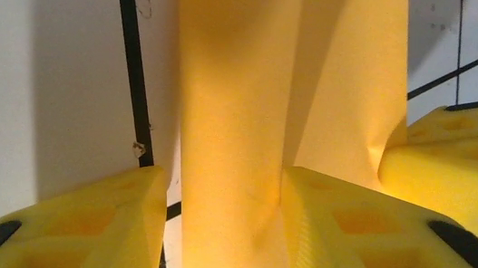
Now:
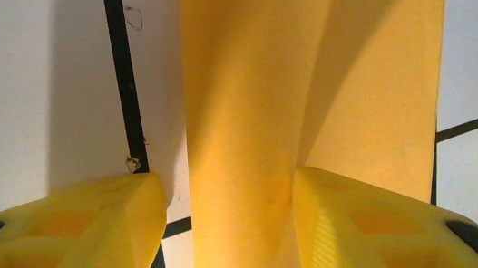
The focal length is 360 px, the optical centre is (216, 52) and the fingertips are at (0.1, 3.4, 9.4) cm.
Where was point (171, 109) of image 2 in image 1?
[174, 96]
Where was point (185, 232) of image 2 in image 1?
[175, 217]
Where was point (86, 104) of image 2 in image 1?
[98, 90]
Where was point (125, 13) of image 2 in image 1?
[136, 1]
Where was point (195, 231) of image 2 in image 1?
[187, 223]
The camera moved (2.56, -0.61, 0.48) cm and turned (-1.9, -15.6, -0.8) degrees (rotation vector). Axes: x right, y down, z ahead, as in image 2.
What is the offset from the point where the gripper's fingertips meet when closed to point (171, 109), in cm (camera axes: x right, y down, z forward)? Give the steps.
Same point in image 1: (174, 96)
Lens distortion: small
With the camera's turn undone = (174, 96) rotated by (1.9, 15.6, 0.8) degrees = (272, 84)
Shift in x = 272 - 171 = 101 px
Pixels from centre = 272 - 216 = 56 px
Depth = (focal length * move right - pixels from centre * move ahead) / shift = (360 * 2.56 - 56 * 0.48) / 101 = (921.6 - 26.88) / 101 = 894.72 / 101 = 8.9 cm
Right of the camera = (x - centre x) * depth / focal length = (171 - 216) * 8.9 / 360 = -1.1 cm
Down from the camera = (y - centre y) * depth / focal length = (109 - 52) * 8.9 / 360 = 1.4 cm
Offset = (right, down, depth) - fingertips = (-1.1, 1.4, 8.9) - (0.1, 3.4, 9.4) = (-1.2, -2.0, -0.5) cm
Would closing now pinch that exact spot? no
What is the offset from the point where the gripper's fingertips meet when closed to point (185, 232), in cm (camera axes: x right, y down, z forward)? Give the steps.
Same point in image 1: (175, 217)
Lens distortion: small
With the camera's turn undone = (175, 217) rotated by (1.9, 15.6, 0.8) degrees = (271, 204)
Shift in x = 271 - 185 = 86 px
Pixels from centre = 271 - 216 = 55 px
Depth = (focal length * move right - pixels from centre * move ahead) / shift = (360 * 2.56 - 55 * 0.48) / 86 = (921.6 - 26.4) / 86 = 895.2 / 86 = 10.4 cm
Right of the camera = (x - centre x) * depth / focal length = (185 - 216) * 10.4 / 360 = -0.9 cm
Down from the camera = (y - centre y) * depth / focal length = (232 - 52) * 10.4 / 360 = 5.2 cm
Offset = (right, down, depth) - fingertips = (-0.9, 5.2, 10.4) - (0.1, 3.4, 9.4) = (-1.0, 1.8, 1.0) cm
Would closing now pinch that exact spot? no
